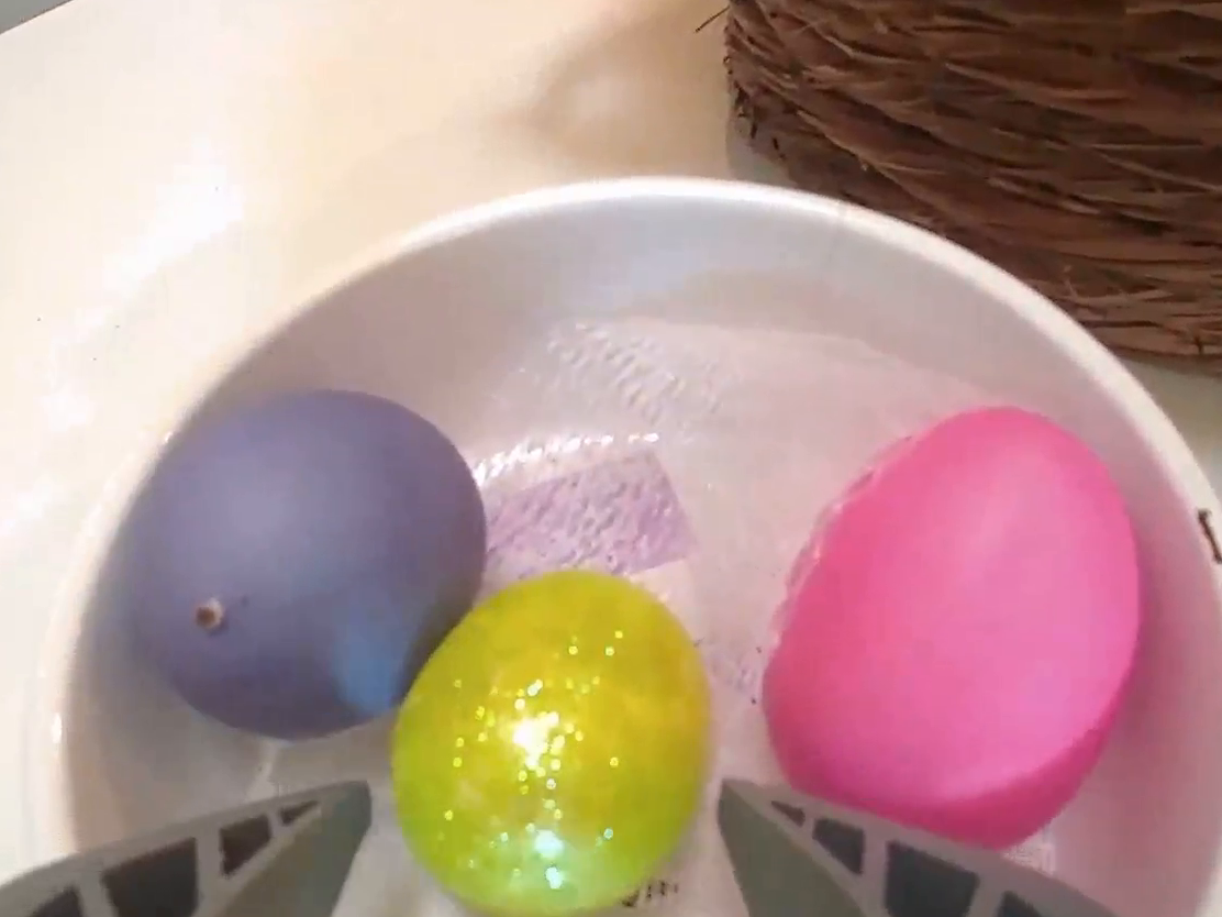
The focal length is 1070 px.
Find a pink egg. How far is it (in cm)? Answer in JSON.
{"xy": [957, 633], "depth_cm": 11.2}
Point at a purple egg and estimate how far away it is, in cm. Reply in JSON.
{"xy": [303, 550], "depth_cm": 11.8}
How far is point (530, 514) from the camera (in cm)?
16.4
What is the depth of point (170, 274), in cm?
23.6
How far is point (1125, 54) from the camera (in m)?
0.141
